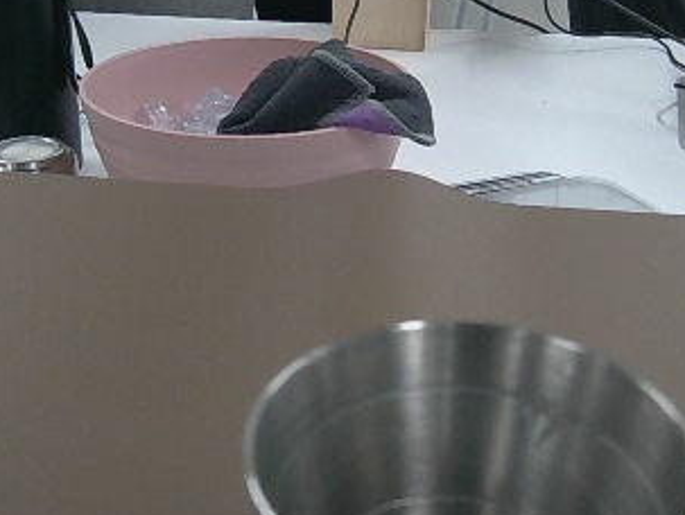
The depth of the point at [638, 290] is 38.1 centimetres.
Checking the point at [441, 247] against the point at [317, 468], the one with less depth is the point at [317, 468].
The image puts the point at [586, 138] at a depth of 82.0 centimetres.
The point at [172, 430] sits 30.3 centimetres from the camera.
